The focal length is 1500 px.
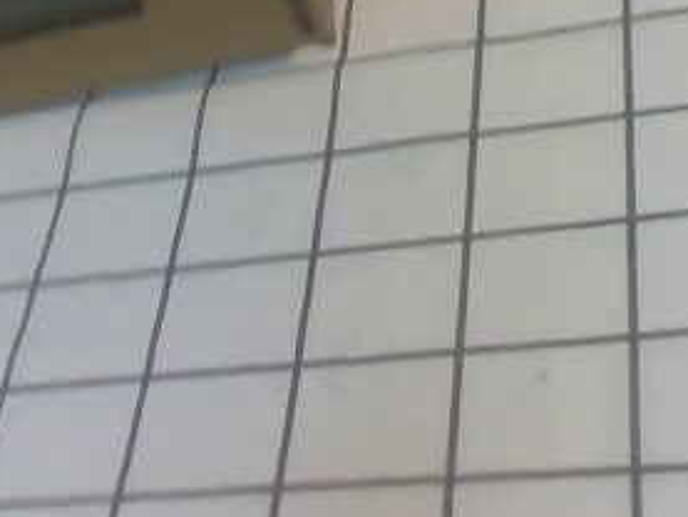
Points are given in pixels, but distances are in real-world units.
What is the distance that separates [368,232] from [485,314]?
0.168 ft

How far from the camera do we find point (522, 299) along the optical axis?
42.1 cm

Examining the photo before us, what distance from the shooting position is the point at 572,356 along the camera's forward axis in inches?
15.93

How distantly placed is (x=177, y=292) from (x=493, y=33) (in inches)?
5.24

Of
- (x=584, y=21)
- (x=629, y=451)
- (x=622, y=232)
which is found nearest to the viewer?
(x=629, y=451)

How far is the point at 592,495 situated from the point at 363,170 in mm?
139

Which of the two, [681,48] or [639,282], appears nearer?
[639,282]

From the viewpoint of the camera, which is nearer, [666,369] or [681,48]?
[666,369]

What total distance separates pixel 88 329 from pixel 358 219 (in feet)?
0.299

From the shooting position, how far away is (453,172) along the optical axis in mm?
458

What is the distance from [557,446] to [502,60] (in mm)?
143

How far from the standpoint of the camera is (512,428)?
1.305ft

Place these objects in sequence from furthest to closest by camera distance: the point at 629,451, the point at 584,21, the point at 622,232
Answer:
the point at 584,21, the point at 622,232, the point at 629,451

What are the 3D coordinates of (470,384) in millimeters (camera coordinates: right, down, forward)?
(34, 34, 410)

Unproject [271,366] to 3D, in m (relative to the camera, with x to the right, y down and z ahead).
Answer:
(-0.021, 0.031, 0.438)

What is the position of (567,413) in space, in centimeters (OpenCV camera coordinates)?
(5.8, 4.1, 39.5)

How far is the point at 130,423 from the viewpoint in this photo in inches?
17.41

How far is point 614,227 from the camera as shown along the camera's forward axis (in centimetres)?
42.5

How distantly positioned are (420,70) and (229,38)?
67 millimetres

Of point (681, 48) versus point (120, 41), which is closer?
point (681, 48)

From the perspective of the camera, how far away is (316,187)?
1.554 feet

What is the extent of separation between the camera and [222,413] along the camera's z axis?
43.3 centimetres

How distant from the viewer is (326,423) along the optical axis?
41.9 cm
